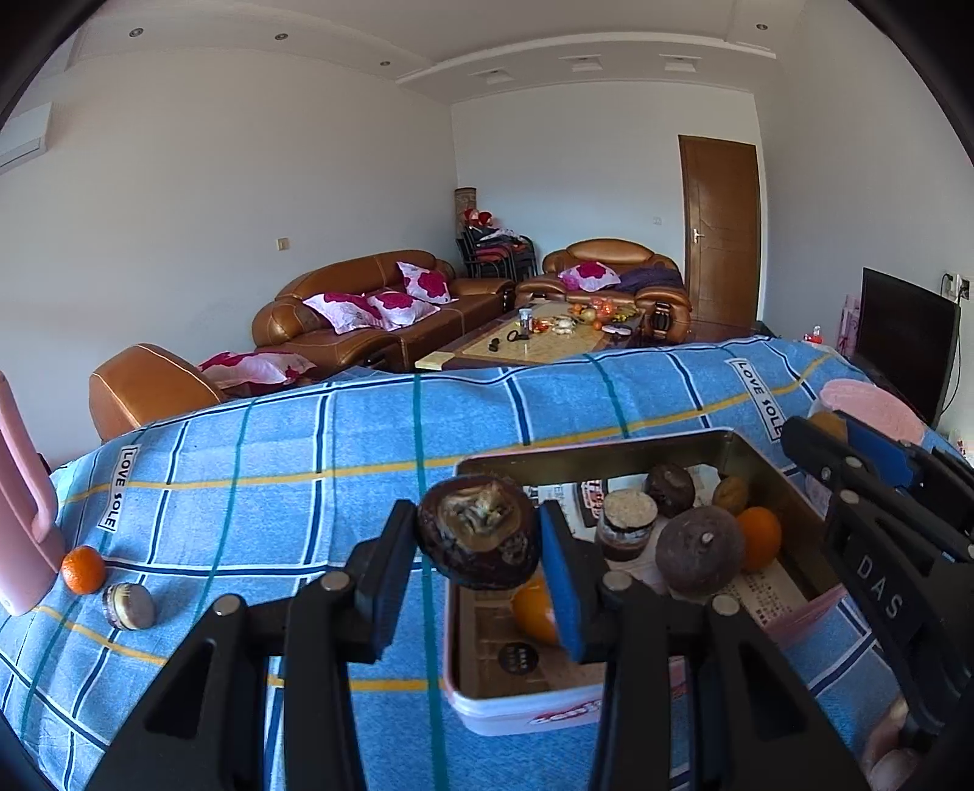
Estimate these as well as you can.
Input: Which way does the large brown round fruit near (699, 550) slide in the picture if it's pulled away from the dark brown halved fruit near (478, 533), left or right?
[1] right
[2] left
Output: [1]
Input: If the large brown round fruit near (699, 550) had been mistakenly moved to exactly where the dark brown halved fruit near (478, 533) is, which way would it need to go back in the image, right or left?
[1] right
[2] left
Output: [1]
